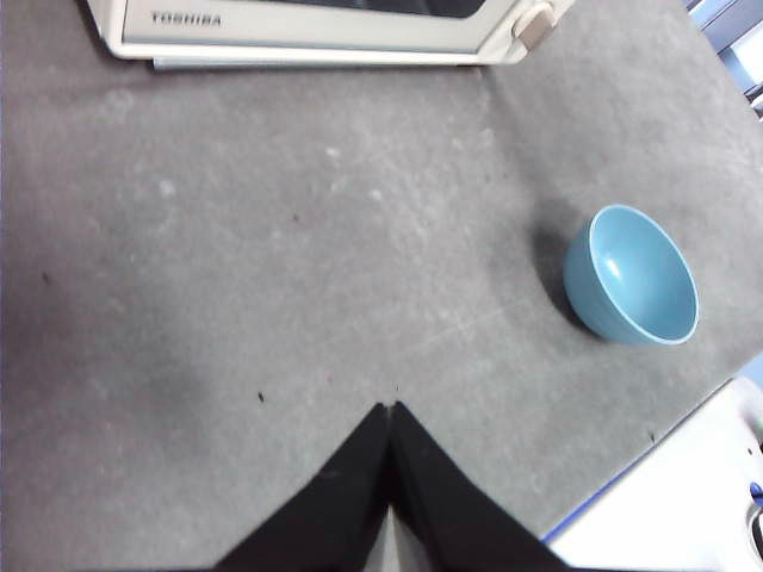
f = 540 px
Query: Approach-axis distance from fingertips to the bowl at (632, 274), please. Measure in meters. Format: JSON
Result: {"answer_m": 0.363}
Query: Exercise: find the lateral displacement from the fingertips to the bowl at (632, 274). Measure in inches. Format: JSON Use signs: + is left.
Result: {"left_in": -8.6}
